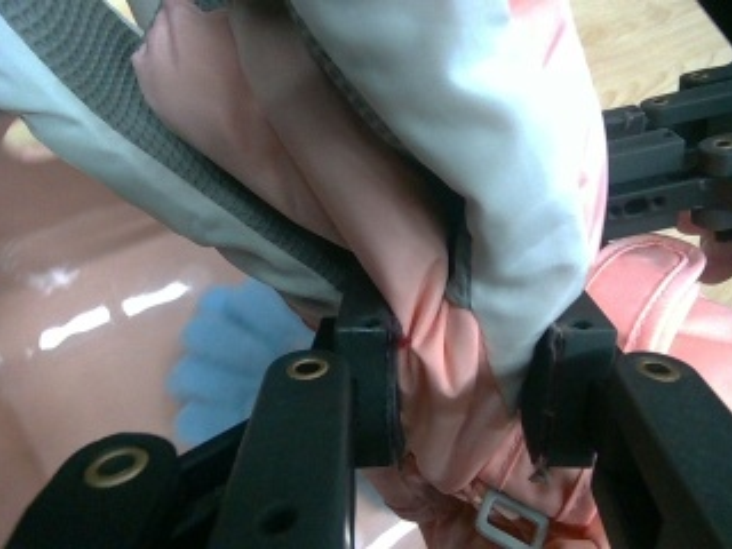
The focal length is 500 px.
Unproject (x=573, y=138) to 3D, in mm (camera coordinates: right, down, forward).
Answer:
(30, -20, 70)

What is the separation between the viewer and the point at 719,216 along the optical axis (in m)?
0.121

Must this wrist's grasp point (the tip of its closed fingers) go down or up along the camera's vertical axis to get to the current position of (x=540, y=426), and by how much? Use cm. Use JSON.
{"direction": "down", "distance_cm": 1.7}

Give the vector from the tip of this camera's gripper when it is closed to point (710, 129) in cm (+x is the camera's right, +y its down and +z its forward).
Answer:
(7.9, -4.9, 2.1)

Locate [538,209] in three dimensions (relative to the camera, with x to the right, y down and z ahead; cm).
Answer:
(2.4, -0.9, 6.7)

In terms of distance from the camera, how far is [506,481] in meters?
0.090

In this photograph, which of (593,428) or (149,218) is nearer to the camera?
(593,428)

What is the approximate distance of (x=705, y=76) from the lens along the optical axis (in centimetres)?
14.0

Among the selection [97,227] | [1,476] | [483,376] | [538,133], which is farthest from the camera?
[97,227]

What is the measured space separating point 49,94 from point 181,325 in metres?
0.178

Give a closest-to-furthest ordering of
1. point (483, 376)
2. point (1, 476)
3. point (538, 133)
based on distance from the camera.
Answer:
point (538, 133)
point (483, 376)
point (1, 476)

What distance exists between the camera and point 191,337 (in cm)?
24.1

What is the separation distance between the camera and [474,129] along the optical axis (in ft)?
0.197

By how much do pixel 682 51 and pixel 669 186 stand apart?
1.592 ft

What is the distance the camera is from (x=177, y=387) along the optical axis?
0.231 meters

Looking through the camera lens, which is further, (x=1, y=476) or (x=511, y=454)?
(x=1, y=476)

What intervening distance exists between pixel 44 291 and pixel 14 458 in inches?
2.75

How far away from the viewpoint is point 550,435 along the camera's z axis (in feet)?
0.256

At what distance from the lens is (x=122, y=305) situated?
0.239 m

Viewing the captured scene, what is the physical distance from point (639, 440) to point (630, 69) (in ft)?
1.554

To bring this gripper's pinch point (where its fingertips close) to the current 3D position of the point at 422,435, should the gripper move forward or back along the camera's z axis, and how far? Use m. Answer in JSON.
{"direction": "back", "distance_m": 0.021}

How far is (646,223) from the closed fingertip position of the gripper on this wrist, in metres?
0.054

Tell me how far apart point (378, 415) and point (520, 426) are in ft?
0.089

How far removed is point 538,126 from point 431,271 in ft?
0.090

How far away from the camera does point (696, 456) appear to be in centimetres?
5.3

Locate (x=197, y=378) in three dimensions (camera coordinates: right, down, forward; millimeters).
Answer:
(-76, 48, 234)

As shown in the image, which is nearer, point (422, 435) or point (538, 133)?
point (538, 133)
